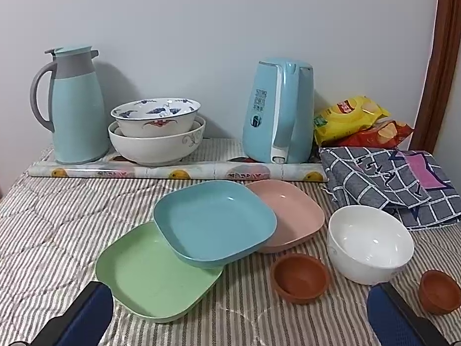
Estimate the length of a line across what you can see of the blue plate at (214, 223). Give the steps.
True size ~ 13.5 cm
Opposite edges: (167, 241), (261, 201)
Size in pixels = sqrt((261 - 167)**2 + (241 - 201)**2) = 102 px
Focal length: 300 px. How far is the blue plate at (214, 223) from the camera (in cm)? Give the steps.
Depth = focal length * true size / size in pixels = 300 * 13.5 / 102 = 39.7 cm
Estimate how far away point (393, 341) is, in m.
0.085
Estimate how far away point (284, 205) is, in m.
0.498
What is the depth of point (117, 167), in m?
0.531
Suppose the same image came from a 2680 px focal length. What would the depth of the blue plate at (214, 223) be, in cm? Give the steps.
Depth = focal length * true size / size in pixels = 2680 * 13.5 / 102 = 354.7 cm
